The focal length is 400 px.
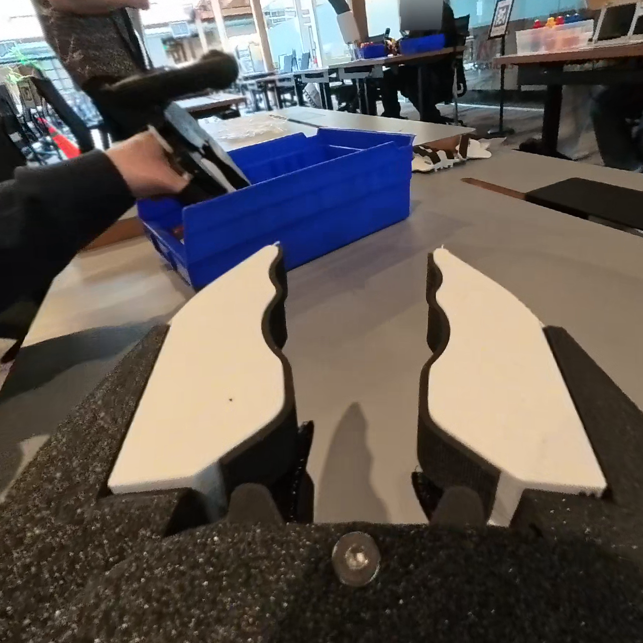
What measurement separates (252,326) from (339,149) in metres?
0.546

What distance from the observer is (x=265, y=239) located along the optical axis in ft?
1.321

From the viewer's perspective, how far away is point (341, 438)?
0.247 metres

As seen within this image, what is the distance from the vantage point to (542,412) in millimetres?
70

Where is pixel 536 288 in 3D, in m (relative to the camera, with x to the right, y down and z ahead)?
(0.186, -0.029, 0.328)

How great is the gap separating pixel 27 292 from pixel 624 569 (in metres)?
0.455

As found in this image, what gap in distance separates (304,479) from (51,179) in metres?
0.337

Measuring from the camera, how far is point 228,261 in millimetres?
392

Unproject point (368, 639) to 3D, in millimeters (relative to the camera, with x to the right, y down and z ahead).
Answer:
(5, 33, 45)

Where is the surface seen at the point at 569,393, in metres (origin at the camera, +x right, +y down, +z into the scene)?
(0.046, 0.013, 0.073)

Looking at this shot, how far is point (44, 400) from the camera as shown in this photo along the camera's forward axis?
1.100 ft

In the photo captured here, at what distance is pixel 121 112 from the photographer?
1.255 feet

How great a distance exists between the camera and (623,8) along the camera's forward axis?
1.369 metres

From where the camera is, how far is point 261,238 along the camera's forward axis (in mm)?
400

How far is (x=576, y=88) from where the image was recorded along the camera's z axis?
7.052 feet
